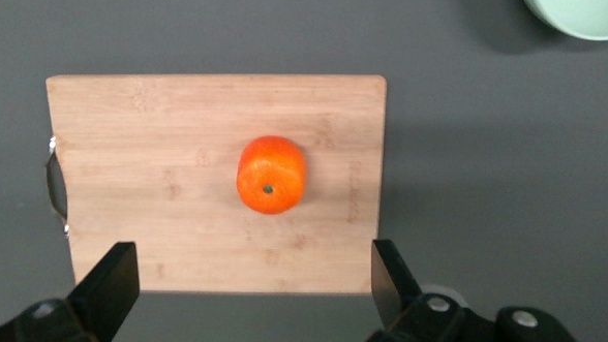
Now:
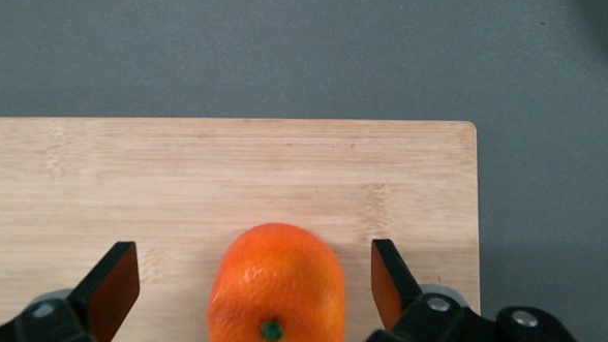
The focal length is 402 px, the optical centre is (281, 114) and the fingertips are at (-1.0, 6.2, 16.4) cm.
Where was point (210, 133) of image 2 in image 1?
[230, 85]
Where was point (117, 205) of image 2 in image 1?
[178, 126]
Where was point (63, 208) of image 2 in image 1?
[147, 128]
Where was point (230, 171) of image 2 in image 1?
[242, 106]
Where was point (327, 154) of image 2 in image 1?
[298, 97]
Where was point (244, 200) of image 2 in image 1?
[251, 122]
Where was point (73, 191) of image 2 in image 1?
[152, 119]
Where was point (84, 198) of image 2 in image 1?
[159, 123]
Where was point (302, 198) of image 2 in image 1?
[284, 121]
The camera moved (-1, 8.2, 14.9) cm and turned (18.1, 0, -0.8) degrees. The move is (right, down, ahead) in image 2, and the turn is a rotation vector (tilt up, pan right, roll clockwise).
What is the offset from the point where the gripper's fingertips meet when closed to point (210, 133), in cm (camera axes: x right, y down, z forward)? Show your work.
Match in image 1: (230, 85)
Lens distortion: small
Without the rotation = (230, 85) rotated by (-18.1, 0, 0.8) degrees = (228, 213)
Disparity in y = 213 - 133 = 80 px
Pixels from centre = 213 - 114 = 99 px
Depth = (focal length * move down - pixels from centre * move ahead) / disparity = (402 * 8.2 - 99 * 14.9) / 80 = (3296.4 - 1475.1) / 80 = 1821.3 / 80 = 22.8 cm
Right of the camera = (x - centre x) * depth / focal length = (210 - 281) * 22.8 / 402 = -4.0 cm
Down from the camera = (y - centre y) * depth / focal length = (133 - 114) * 22.8 / 402 = 1.1 cm
From the fingertips = (right, down, depth) - fingertips = (-4.0, 1.1, 22.8) - (-1.0, 6.2, 16.4) = (-3.0, -5.1, 6.4) cm
Between the fingers? no
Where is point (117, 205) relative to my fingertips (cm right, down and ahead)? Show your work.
Match in image 1: (178, 126)
Lens distortion: small
Without the rotation = (178, 126) rotated by (-18.1, 0, 0.8) degrees = (171, 257)
Disparity in x = 171 - 117 = 54 px
Pixels from centre = 171 - 281 = -110 px
Depth = (focal length * move right - pixels from centre * move ahead) / disparity = (402 * (-1) - (-110) * 14.9) / 54 = (-402 - (-1639)) / 54 = 1237 / 54 = 22.9 cm
Right of the camera = (x - centre x) * depth / focal length = (117 - 281) * 22.9 / 402 = -9.3 cm
Down from the camera = (y - centre y) * depth / focal length = (205 - 114) * 22.9 / 402 = 5.2 cm
From the fingertips = (right, down, depth) - fingertips = (-9.3, 5.2, 22.9) - (-1.0, 6.2, 16.4) = (-8.3, -1.0, 6.5) cm
Between the fingers? no
